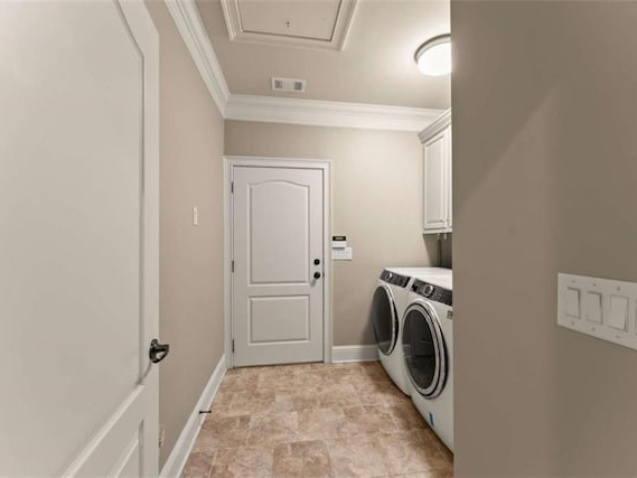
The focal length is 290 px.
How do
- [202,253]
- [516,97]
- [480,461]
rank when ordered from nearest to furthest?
[516,97], [480,461], [202,253]

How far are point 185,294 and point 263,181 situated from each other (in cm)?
145

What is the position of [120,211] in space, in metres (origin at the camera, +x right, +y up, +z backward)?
(-0.51, 0.07, -0.76)

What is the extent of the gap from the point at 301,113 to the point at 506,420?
2.75 meters

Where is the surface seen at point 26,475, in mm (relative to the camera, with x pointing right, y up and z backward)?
(-454, -368, -466)

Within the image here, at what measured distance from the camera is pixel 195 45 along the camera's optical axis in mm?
1802

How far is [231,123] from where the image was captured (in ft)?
9.10

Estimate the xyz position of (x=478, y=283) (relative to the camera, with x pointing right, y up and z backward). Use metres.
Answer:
(0.50, -0.14, -0.89)

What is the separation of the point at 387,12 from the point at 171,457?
8.68ft

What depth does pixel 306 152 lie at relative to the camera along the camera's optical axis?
9.40 ft

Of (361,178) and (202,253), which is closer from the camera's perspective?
(202,253)

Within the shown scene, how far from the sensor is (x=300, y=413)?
6.75 ft

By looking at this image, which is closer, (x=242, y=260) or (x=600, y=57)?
(x=600, y=57)

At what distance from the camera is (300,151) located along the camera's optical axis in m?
2.86

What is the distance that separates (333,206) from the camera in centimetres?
290

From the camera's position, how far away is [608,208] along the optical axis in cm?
54

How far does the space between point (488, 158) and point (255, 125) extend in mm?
2399

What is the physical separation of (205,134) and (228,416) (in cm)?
202

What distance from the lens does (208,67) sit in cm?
210

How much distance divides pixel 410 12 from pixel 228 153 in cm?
185

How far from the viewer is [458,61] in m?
0.95

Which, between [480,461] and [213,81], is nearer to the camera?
[480,461]

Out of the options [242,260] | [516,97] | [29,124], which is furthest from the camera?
[242,260]
